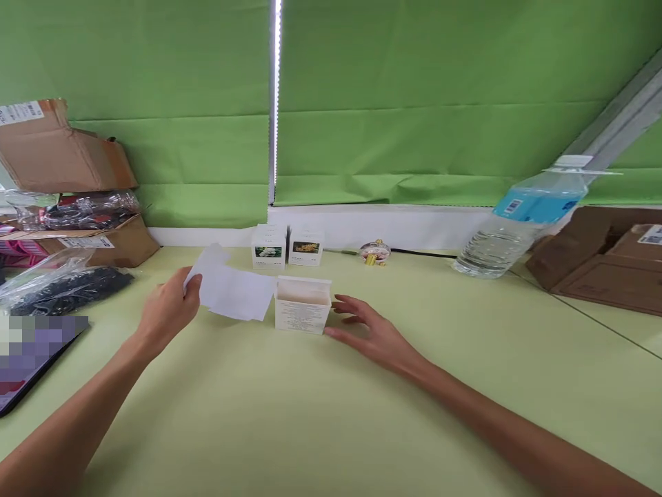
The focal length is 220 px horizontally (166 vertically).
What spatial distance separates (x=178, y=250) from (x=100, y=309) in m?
0.281

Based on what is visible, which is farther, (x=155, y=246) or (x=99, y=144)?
(x=155, y=246)

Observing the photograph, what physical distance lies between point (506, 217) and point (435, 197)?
241 mm

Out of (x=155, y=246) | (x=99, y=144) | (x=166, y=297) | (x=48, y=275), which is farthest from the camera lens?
(x=155, y=246)

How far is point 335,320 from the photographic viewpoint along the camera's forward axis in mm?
415

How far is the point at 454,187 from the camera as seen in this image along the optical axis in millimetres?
733

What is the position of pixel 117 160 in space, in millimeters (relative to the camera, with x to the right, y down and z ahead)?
(-484, -275, 370)

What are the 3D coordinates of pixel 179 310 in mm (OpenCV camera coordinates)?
(-191, 107, 235)

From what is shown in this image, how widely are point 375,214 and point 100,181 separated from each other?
66.8cm

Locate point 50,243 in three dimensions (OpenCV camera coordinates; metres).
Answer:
(-0.683, -0.015, 0.348)

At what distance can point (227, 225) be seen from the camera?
534 mm

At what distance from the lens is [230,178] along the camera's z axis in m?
0.491

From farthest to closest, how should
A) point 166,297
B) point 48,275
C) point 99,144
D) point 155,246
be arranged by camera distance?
point 155,246 → point 99,144 → point 48,275 → point 166,297

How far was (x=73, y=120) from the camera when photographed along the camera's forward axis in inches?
13.23

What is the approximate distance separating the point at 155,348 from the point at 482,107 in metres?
0.823

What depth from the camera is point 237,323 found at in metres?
0.345

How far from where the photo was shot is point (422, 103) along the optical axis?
1.720ft

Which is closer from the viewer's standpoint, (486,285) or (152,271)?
(152,271)

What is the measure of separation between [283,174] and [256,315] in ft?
1.589

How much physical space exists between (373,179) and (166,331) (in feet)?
2.125

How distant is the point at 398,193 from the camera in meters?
0.705

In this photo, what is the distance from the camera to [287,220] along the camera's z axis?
1.892 ft
